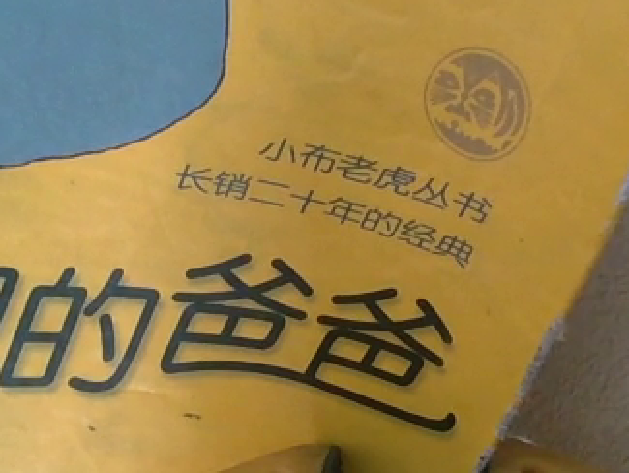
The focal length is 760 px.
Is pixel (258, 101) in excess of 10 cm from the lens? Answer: no
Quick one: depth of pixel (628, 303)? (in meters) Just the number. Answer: 0.080
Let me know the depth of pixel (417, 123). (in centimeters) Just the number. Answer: 6.9
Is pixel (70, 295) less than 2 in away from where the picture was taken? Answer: no
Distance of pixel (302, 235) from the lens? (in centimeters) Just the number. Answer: 7.8
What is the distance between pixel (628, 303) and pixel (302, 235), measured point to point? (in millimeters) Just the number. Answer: 36
